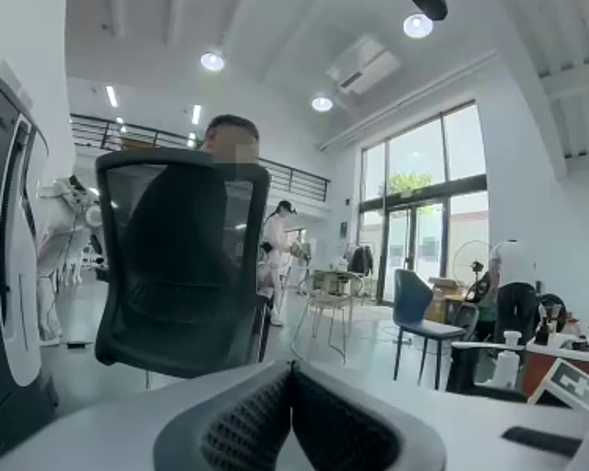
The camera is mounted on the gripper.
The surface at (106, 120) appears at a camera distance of 5.06 metres.
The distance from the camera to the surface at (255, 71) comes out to 6.05 metres.
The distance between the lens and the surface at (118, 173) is 0.53 metres.
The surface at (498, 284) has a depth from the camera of 1.88 metres.
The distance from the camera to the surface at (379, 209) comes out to 6.34 metres.
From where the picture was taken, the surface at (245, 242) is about 0.61 metres away.
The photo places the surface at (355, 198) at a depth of 6.88 metres.
